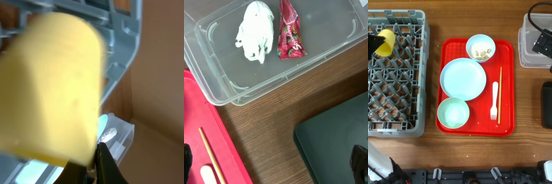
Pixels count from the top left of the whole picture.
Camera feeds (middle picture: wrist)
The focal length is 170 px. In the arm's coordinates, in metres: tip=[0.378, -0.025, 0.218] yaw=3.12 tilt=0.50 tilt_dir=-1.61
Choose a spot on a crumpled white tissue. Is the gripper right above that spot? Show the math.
Crumpled white tissue: at (254, 31)
Going straight down, the gripper lands at: (270, 118)
Offset right in the image ≈ -0.028 m
Offset up in the image ≈ 0.158 m
Image right, in the arm's axes = (cos(yaw), sin(yaw)) = (cos(3.12), sin(3.12)) = (-1.000, 0.022)
Image up, in the arm's axes = (-sin(yaw), cos(yaw)) = (-0.022, -1.000)
Move = offset right × image right + offset up × image up = -0.028 × (-1.000, 0.022) + 0.158 × (-0.022, -1.000) = (0.025, -0.159) m
Target = tip + move = (0.378, -0.025) + (0.025, -0.159) = (0.403, -0.184) m
Length of the move = √(0.025² + (-0.159)²) = 0.161 m
Lined up (within 0.02 m)? 0.161 ≥ 0.02, so no
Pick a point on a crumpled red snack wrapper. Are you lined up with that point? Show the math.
Crumpled red snack wrapper: at (289, 31)
Going straight down, the gripper lands at: (270, 118)
Offset right in the image ≈ 0.034 m
Offset up in the image ≈ 0.164 m
Image right, in the arm's axes = (cos(yaw), sin(yaw)) = (cos(3.12), sin(3.12)) = (-1.000, 0.022)
Image up, in the arm's axes = (-sin(yaw), cos(yaw)) = (-0.022, -1.000)
Move = offset right × image right + offset up × image up = 0.034 × (-1.000, 0.022) + 0.164 × (-0.022, -1.000) = (-0.038, -0.163) m
Target = tip + move = (0.378, -0.025) + (-0.038, -0.163) = (0.340, -0.188) m
Length of the move = √((-0.038)² + (-0.163)²) = 0.167 m
Lined up (within 0.02 m)? 0.167 ≥ 0.02, so no
